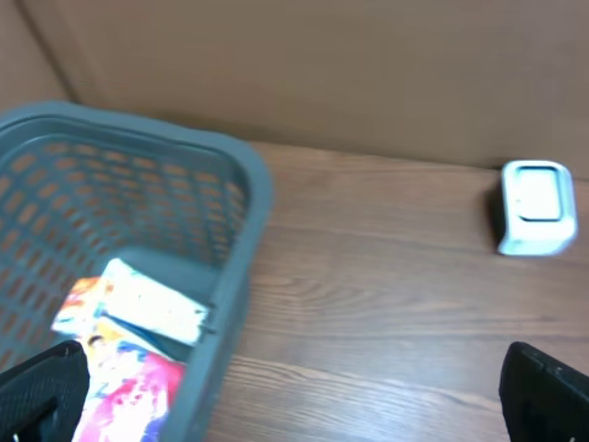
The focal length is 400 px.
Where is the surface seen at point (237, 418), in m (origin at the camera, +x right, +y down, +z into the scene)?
(-0.073, 0.251, 0.505)

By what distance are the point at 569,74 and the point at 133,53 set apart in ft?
2.129

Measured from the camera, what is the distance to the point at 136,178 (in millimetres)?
444

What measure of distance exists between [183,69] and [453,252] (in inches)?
20.69

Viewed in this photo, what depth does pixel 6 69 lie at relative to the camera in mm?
642

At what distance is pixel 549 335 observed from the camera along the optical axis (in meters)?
0.555

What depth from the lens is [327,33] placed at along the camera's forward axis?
0.551 m

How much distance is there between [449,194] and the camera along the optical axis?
2.214 ft

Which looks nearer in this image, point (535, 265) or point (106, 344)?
point (106, 344)

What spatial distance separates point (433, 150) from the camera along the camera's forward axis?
698 mm

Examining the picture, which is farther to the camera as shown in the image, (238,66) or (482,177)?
(482,177)

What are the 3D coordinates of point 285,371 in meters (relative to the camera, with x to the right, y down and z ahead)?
(-0.013, 0.201, 0.532)

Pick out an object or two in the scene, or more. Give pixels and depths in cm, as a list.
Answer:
- basket [243,184]: 36.3 cm

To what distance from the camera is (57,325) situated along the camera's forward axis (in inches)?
19.78

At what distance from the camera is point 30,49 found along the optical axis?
69.0 cm

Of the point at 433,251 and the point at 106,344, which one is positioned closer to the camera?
the point at 106,344

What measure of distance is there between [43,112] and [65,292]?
0.240m

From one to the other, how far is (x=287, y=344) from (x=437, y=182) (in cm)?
37.3
